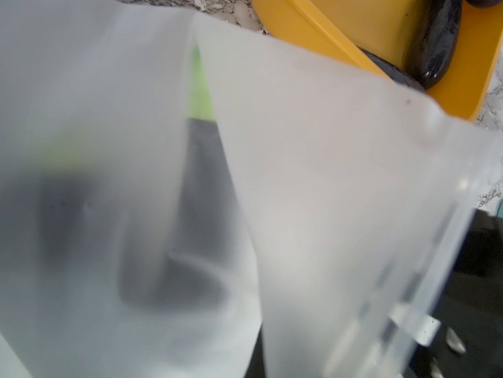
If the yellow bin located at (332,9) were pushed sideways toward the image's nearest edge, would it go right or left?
Right

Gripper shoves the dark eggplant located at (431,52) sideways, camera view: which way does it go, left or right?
Right

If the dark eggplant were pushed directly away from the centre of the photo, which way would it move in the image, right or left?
Right

